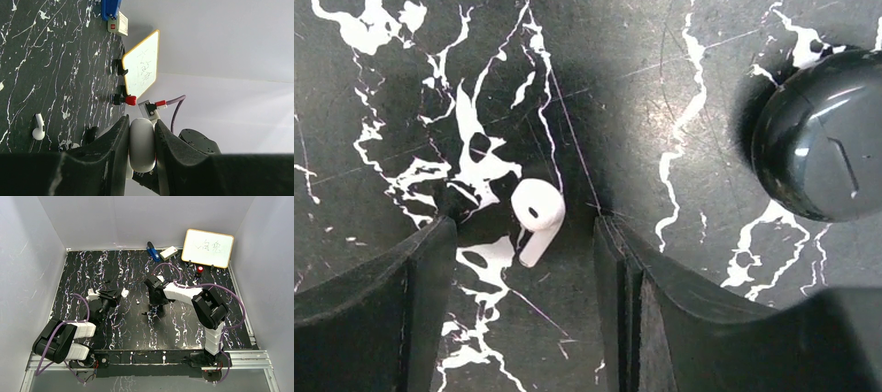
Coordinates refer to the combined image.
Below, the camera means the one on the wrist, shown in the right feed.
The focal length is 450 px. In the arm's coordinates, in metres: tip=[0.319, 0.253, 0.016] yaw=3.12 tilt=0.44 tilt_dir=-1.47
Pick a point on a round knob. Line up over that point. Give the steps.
Round knob: pixel (836, 135)
Spot straight below the gripper: (524, 221)
Offset right in the picture ≈ 0.082 m
Offset up in the picture ≈ 0.040 m
Picture right, in the arm's axes = (cos(yaw), sin(yaw)) = (cos(3.12), sin(3.12)) = (-1.000, 0.022)
Picture up, in the arm's axes = (-sin(yaw), cos(yaw)) = (-0.022, -1.000)
Move = offset right × picture right + offset up × picture up = 0.082 × (-1.000, 0.022) + 0.040 × (-0.022, -1.000) = (-0.083, -0.038) m
Target = tip + move = (0.319, 0.253) + (-0.083, -0.038) = (0.236, 0.215) m
Distance to move = √((-0.083)² + (-0.038)²) = 0.091 m
Lined up already (within 0.02 m)? 0.091 ≥ 0.02, so no
